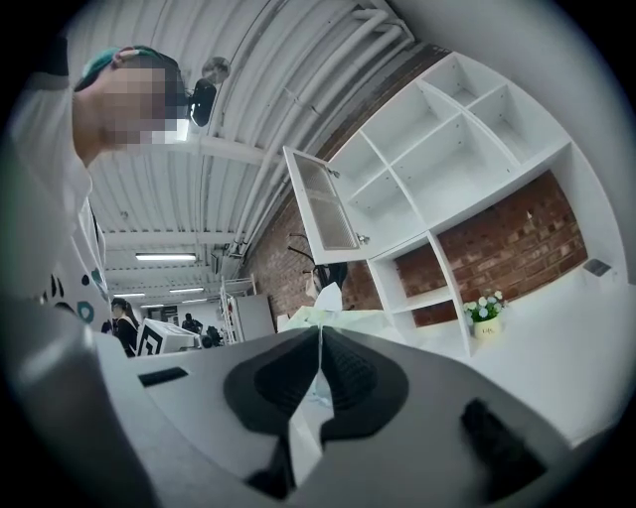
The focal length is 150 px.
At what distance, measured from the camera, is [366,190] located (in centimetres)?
70.0

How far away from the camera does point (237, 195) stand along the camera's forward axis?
6.939 feet

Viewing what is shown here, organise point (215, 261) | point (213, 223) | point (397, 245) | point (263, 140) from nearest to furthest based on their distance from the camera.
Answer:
point (397, 245) → point (263, 140) → point (213, 223) → point (215, 261)

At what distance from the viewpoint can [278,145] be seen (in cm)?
120.7

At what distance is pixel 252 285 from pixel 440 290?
3.013 m

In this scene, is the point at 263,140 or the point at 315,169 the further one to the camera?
the point at 263,140

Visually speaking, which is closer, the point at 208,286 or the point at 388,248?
the point at 388,248

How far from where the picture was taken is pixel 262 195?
184.1 cm

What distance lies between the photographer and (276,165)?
153.4 centimetres

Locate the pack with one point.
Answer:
(327,316)

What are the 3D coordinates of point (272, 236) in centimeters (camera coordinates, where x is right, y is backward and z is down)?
(-74.3, -229.0, -26.5)

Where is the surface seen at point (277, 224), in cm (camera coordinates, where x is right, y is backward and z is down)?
(-62.7, -215.8, -42.8)

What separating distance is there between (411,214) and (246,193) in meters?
2.301

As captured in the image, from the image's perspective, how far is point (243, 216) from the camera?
2.019m

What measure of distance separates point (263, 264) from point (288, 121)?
2.184 meters

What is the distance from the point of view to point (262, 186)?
5.587 ft

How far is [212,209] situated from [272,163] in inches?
59.52

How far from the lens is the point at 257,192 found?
1.727 m
